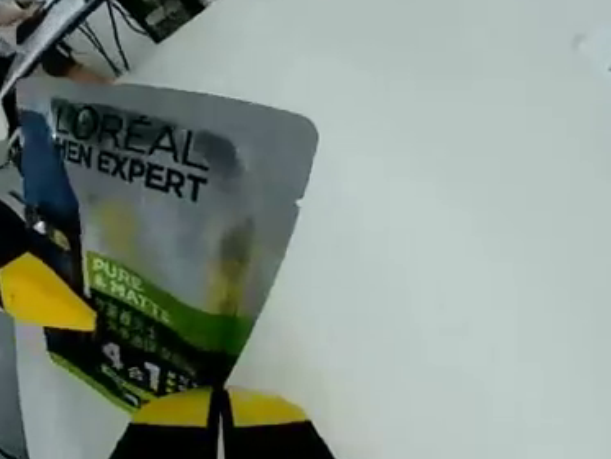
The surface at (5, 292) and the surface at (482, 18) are 15.1 inches apart.
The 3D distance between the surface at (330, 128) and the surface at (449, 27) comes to 6.1 inches.
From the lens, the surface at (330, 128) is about 9.3 inches away.
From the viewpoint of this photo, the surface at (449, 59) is 9.0 inches away.
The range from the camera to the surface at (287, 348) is 6.9 inches.
